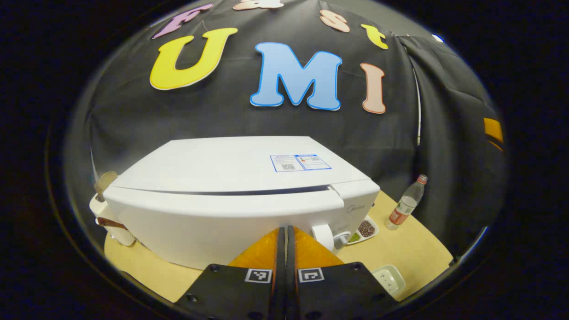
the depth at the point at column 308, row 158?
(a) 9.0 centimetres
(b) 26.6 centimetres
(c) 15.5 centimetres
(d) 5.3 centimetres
b

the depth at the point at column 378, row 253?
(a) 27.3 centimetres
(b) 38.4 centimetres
a

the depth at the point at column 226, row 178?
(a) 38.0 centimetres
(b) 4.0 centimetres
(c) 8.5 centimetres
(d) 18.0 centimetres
d

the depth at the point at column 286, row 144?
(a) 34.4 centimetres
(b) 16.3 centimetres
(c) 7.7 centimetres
a

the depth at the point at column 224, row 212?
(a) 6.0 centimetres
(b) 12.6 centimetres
b

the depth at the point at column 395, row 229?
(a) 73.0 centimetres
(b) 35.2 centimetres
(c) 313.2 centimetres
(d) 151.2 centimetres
b

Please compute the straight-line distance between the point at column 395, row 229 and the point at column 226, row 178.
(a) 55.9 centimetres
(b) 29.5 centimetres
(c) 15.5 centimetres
a

